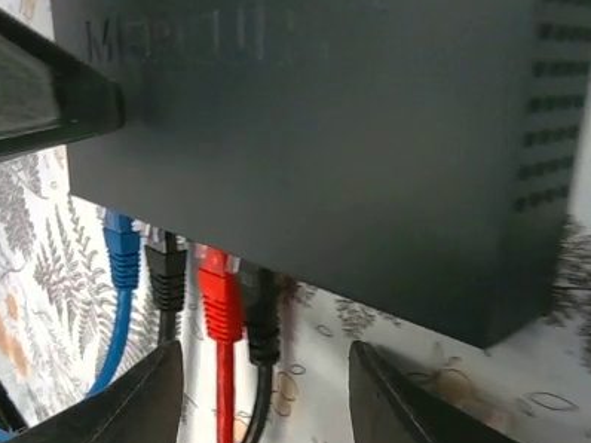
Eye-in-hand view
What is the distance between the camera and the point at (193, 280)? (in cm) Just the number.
20.5
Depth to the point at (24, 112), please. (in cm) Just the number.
12.6
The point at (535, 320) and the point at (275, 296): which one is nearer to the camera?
point at (535, 320)
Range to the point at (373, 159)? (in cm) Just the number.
10.5
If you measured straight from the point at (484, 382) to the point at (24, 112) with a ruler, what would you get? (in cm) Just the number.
11.5
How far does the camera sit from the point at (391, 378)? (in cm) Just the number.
11.2
